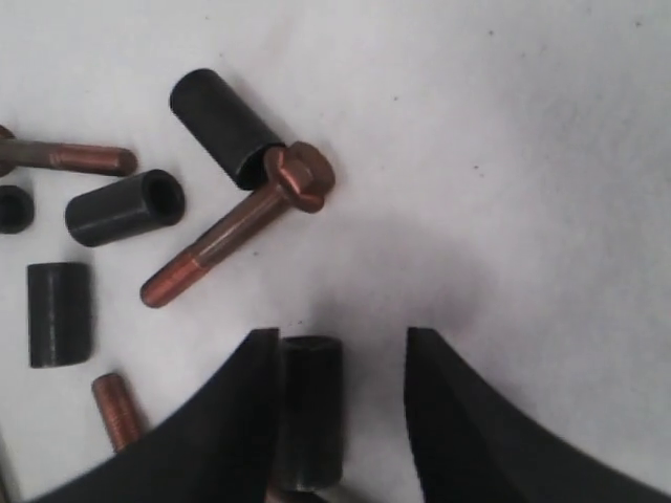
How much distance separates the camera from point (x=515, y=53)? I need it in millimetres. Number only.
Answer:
125
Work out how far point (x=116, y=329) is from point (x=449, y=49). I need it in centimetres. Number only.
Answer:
13.6
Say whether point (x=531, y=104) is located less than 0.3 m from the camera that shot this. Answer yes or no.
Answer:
yes
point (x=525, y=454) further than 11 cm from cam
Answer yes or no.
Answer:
no
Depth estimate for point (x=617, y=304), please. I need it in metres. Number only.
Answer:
0.114
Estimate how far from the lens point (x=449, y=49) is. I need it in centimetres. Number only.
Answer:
13.2
